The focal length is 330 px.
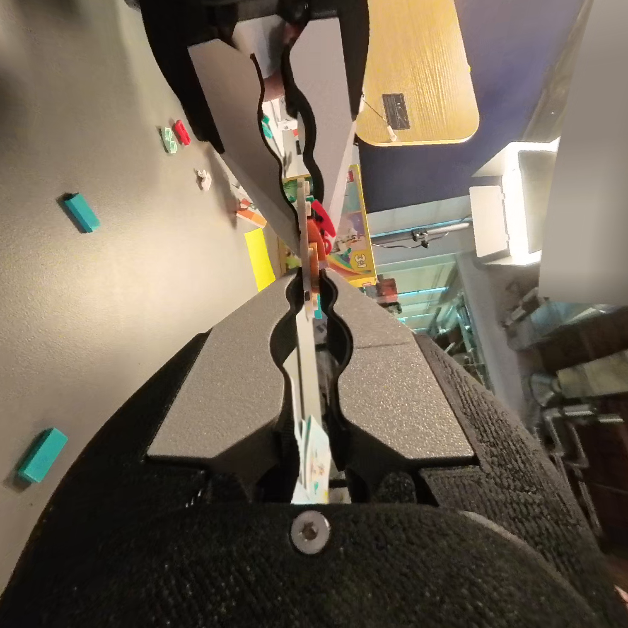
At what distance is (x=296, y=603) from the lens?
1.76 inches

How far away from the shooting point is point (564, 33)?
1.415 metres

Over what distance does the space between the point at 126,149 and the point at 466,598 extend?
0.757 feet

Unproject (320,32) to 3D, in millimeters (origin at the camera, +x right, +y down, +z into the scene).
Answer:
(3, -120, 137)

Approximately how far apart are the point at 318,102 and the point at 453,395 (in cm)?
13.6

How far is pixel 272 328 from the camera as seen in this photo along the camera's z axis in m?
0.097

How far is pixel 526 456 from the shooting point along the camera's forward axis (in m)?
0.066

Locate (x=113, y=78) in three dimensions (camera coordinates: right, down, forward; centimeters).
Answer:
(-11.3, -13.4, 18.3)

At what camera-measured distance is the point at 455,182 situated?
2.257 m

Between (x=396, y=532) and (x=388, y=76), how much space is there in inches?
27.87

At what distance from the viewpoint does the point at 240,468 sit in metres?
0.069

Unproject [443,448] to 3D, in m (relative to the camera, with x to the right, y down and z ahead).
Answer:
(0.026, 0.026, 0.067)

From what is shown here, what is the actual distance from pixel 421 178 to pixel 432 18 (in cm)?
168.9

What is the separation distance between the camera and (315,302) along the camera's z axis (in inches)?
5.45

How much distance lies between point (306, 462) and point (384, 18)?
77.3 centimetres

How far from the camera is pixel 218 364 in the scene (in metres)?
0.086

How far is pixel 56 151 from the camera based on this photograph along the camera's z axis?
0.140m

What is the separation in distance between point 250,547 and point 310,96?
0.162 m
